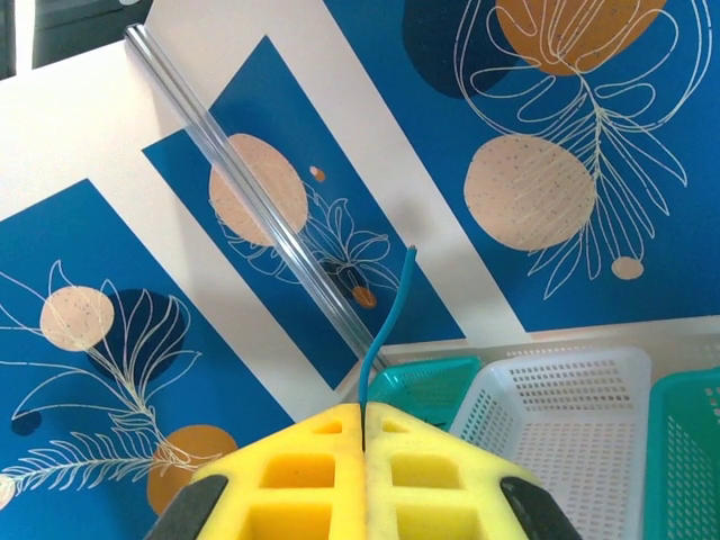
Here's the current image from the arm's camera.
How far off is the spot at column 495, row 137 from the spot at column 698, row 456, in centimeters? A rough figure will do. I get 44 cm.
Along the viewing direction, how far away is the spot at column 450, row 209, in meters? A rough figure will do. Depth: 0.67 m.
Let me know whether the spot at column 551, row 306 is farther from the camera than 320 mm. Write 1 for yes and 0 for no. 1
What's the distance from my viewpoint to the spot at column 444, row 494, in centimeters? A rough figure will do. The camera is 6 cm from the spot at column 444, row 494.
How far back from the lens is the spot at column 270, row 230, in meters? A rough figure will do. Roughly 0.92 m.
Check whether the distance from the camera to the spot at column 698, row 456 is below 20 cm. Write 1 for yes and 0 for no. 0
